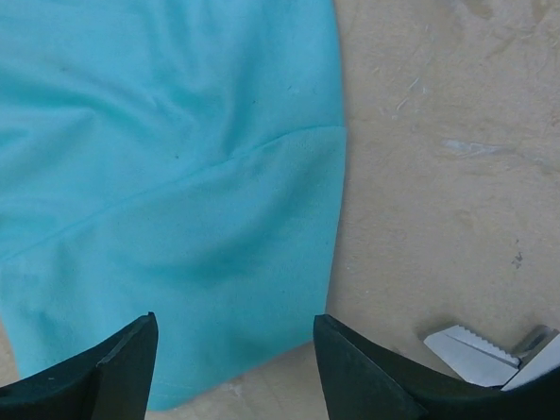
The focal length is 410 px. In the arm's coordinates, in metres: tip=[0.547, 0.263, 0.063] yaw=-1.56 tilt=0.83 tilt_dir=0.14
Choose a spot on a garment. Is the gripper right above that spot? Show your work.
Garment: at (91, 133)
Where the gripper would land: (247, 307)
Offset right in the image ≈ -0.077 m
Offset up in the image ≈ 0.084 m
Image right, in the arm's axes = (cos(yaw), sin(yaw)) = (cos(-1.56), sin(-1.56)) = (0.011, -1.000)
Image up, in the arm's axes = (-sin(yaw), cos(yaw)) = (1.000, 0.011)
Move = offset right · image right + offset up · image up = -0.077 · (0.011, -1.000) + 0.084 · (1.000, 0.011) = (0.083, 0.078) m
New position = tip + move = (0.547, 0.263) + (0.083, 0.078) = (0.630, 0.341) m
Distance to move = √(0.083² + 0.078²) = 0.114 m
Lined up (within 0.02 m)? 0.114 ≥ 0.02, so no
